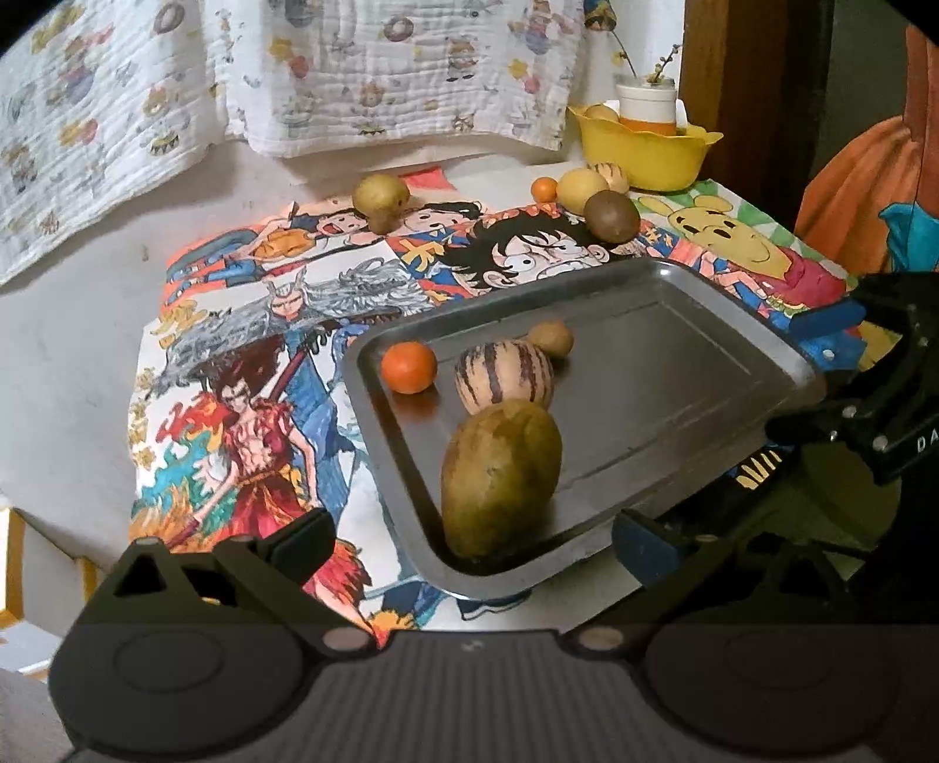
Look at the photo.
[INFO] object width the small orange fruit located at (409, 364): 34 millimetres
